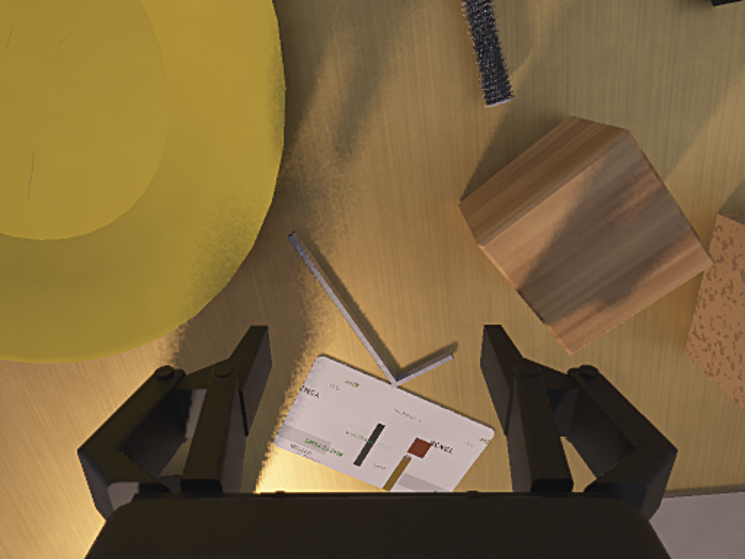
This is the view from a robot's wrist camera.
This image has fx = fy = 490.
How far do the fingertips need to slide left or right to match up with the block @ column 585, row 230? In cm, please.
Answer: About 5.6 cm right, I think.
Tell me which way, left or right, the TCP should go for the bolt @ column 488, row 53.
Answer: Confirmed: right.
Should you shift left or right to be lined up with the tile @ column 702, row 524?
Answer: The tile @ column 702, row 524? right.
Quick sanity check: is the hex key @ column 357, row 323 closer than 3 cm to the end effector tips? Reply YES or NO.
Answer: NO
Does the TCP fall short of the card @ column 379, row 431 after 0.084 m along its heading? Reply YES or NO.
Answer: NO
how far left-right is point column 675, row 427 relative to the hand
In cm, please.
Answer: Close to 13.0 cm right.
